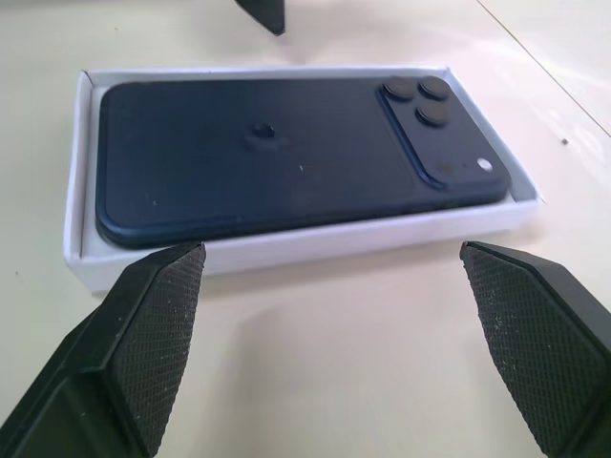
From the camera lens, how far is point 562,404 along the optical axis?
63 millimetres

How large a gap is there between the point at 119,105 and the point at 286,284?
0.309 feet

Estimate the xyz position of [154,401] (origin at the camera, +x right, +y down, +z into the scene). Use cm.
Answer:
(-2.6, 3.1, 6.7)

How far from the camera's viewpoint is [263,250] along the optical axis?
12.8 cm

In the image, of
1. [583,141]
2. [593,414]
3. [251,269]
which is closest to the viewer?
[593,414]

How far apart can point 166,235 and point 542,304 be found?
0.331 ft

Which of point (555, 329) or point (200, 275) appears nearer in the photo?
point (555, 329)

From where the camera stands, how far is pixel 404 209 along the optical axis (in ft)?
0.467

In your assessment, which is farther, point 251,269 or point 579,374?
point 251,269

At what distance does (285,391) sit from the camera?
0.370 ft

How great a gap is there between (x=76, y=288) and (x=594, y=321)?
0.440 ft

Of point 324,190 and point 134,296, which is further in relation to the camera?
point 324,190

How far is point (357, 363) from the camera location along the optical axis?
0.122m

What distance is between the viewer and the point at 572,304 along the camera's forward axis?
6.5cm

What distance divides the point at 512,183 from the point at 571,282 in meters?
0.113

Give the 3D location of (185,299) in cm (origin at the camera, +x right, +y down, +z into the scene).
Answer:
(-2.6, 1.6, 8.5)

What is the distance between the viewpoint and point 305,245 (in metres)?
0.133

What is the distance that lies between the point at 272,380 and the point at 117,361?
0.065 metres

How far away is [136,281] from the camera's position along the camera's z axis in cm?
7.1

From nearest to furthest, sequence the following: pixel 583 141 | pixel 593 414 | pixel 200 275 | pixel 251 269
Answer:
1. pixel 593 414
2. pixel 200 275
3. pixel 251 269
4. pixel 583 141

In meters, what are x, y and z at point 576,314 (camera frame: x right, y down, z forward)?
(0.046, 0.015, 0.063)

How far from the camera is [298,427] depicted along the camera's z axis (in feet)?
0.352

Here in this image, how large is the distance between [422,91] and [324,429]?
0.506 ft
